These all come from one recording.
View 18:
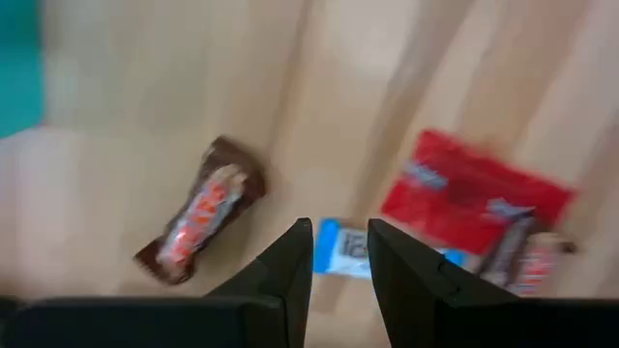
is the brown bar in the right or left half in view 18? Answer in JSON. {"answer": "left"}
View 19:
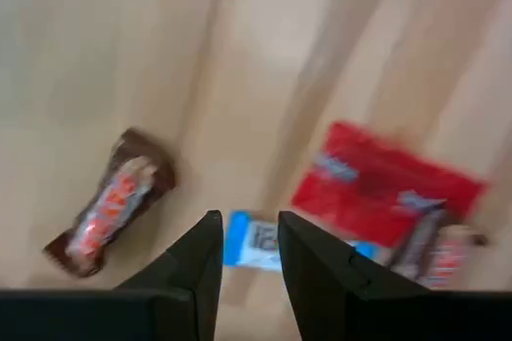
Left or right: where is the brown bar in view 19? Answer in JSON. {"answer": "left"}
